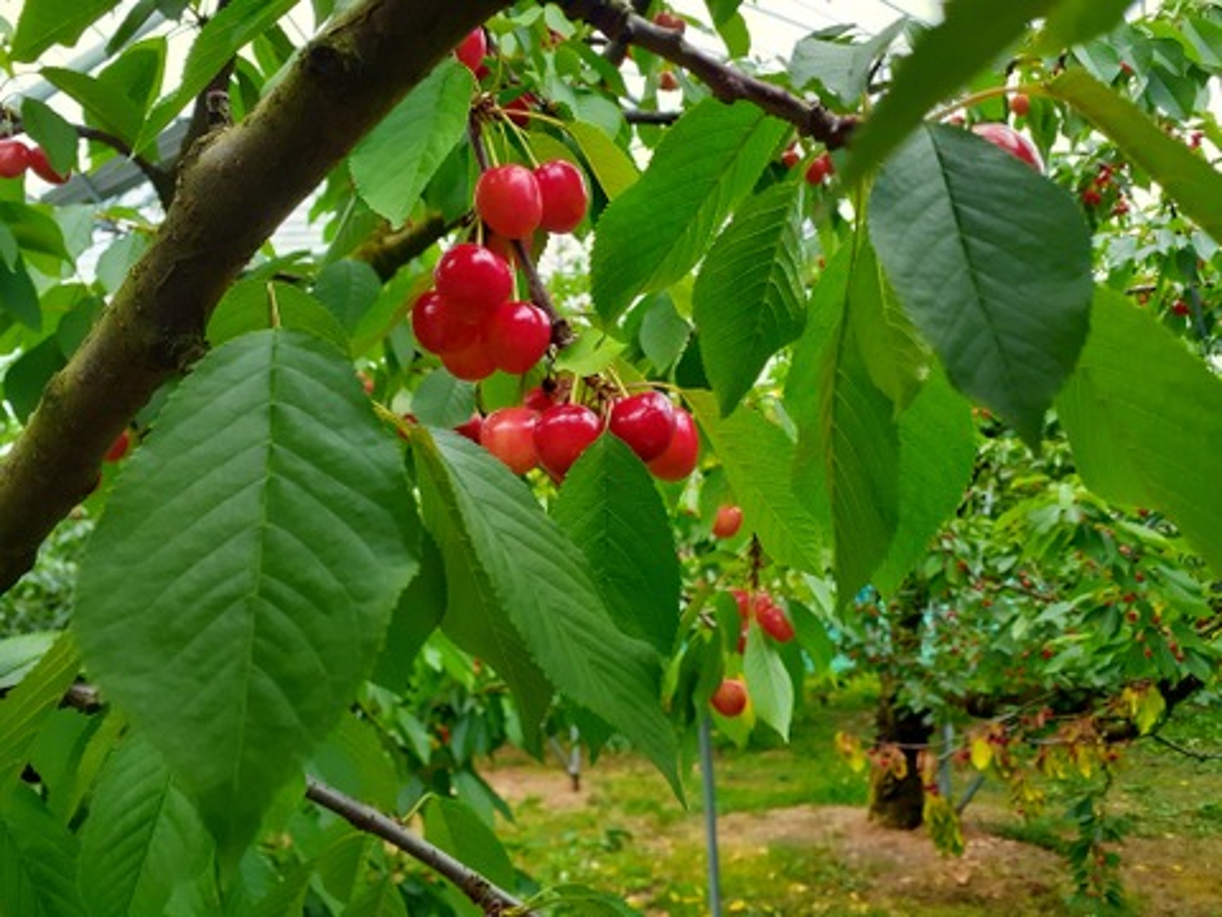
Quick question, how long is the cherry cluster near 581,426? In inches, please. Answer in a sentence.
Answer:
The length of the cherry cluster near 581,426 is about 3.0 inches.
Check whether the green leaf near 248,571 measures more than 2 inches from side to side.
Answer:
Yes
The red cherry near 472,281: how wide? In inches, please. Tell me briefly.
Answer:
Width-wise, the red cherry near 472,281 comes in at 0.9 inches.
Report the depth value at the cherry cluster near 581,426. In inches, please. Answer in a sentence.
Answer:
Seen from the camera, the cherry cluster near 581,426 lies at a depth of 22.8 inches.
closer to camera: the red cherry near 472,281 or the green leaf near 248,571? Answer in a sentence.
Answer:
For the red cherry near 472,281 versus the green leaf near 248,571, closer to the camera is the green leaf.
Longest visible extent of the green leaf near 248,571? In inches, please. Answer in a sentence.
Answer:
The longest measurement of the green leaf near 248,571 is around 4.2 inches.
